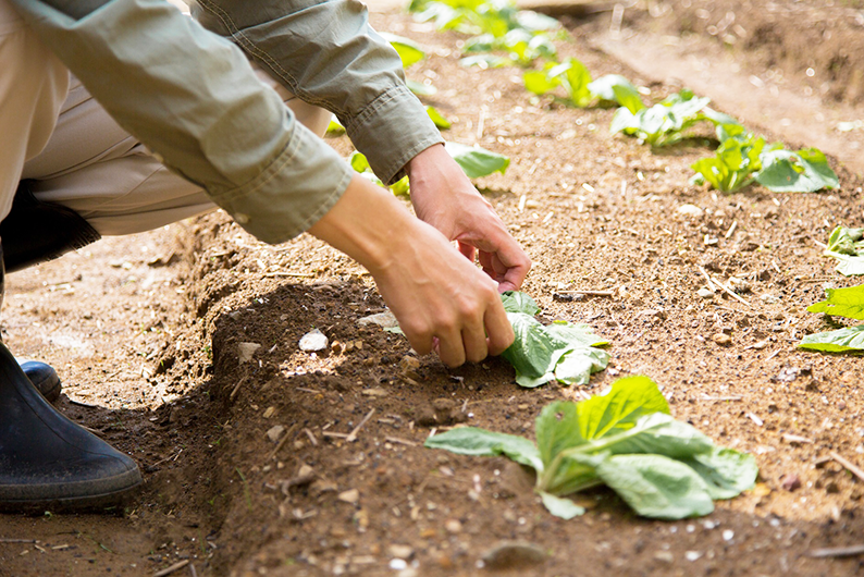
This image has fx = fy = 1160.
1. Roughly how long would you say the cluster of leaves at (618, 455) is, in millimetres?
280mm.
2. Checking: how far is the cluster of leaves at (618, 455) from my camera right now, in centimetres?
99cm.
